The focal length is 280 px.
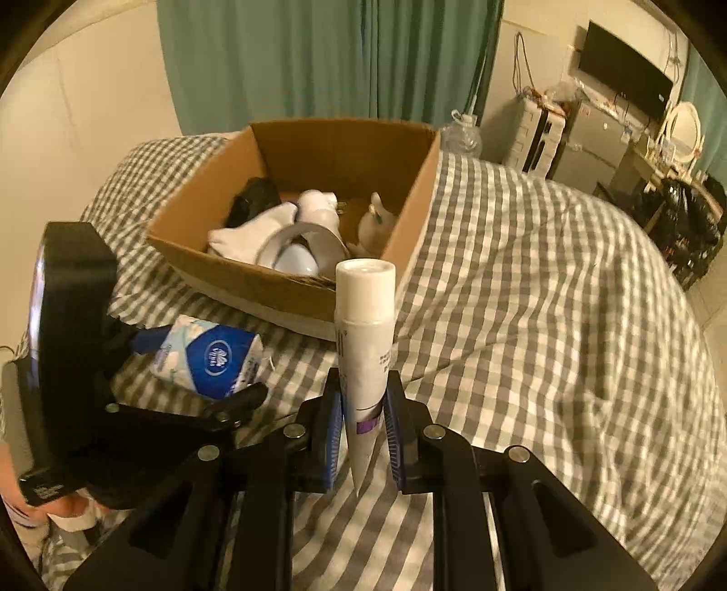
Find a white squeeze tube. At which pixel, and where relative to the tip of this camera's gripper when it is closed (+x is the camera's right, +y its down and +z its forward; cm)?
(366, 345), offset (0.0, -2.3, -3.9)

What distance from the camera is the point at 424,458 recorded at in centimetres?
7.0

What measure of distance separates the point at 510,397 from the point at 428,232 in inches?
7.65

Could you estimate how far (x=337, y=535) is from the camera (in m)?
0.12

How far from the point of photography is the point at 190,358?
0.16 meters

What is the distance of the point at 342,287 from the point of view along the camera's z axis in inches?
3.40

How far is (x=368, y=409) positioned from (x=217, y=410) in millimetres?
87

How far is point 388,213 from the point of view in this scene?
234mm

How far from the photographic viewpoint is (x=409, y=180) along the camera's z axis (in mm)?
280

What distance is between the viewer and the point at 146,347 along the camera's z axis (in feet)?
0.51

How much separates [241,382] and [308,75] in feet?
5.43

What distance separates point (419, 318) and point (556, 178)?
179.1 cm

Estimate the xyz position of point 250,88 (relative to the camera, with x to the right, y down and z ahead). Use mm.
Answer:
(-492, -933, 862)

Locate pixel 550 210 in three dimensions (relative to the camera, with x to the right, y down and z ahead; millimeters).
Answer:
(215, -110, 257)

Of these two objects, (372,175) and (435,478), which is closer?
(435,478)

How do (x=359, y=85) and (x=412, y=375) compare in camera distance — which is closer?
(x=412, y=375)

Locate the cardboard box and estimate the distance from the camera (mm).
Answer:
[290, 290], 167 mm

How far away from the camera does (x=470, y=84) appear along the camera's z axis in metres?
1.45

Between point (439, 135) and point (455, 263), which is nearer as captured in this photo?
point (439, 135)
